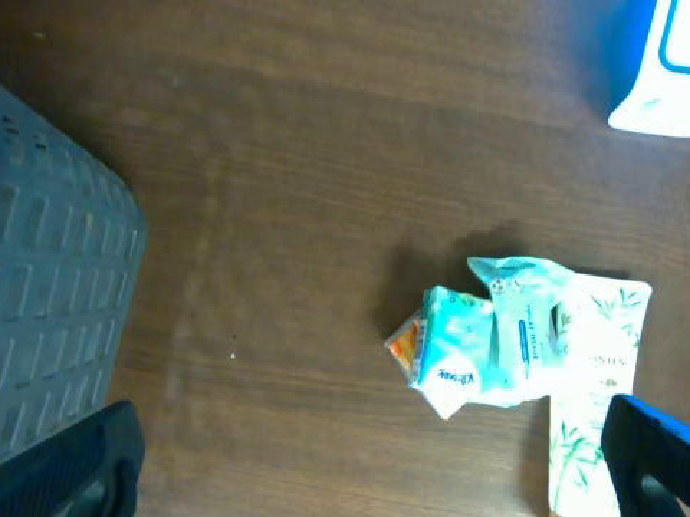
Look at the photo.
On which side should I place a label so it sits over the grey crate near x=32, y=223, right or left?
(A) right (B) left
Answer: (B)
To push the packet near x=526, y=280 toward the gripper, which side of it should your hand go on, right or left, as seen from the camera?
(A) left (B) right
Answer: (B)
